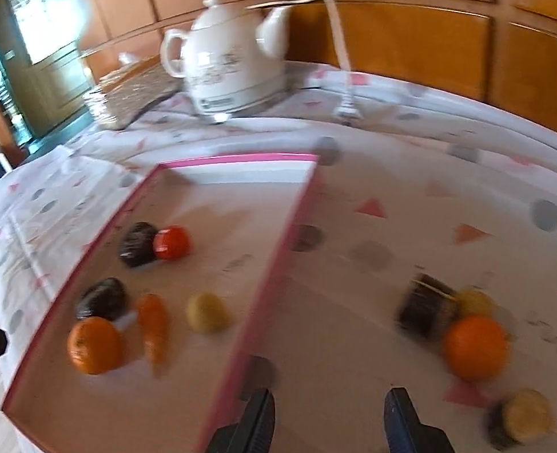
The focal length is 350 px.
(1) What's the depth to the spot at (415, 236)? (Unit: centimetres) No need to be exact. Answer in JSON.
Solution: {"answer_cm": 27}
(2) Estimate how far from the lens the spot at (450, 312) is. (Unit: centimetres) No need to be exact. Answer in JSON.
Solution: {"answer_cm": 18}
(3) Estimate how far from the lens the spot at (47, 231) is. (Unit: centimetres) No need to be exact. Answer in JSON.
Solution: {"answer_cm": 43}
(4) What depth would a depth sensor at the camera report for the spot at (537, 132)? (Unit: centimetres) No need to be exact. Answer in JSON.
Solution: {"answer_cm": 32}
(5) How far is the spot at (72, 220) away from the spot at (498, 452)? (Unit: centimetres) No need to be exact. Answer in JSON.
Solution: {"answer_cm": 51}
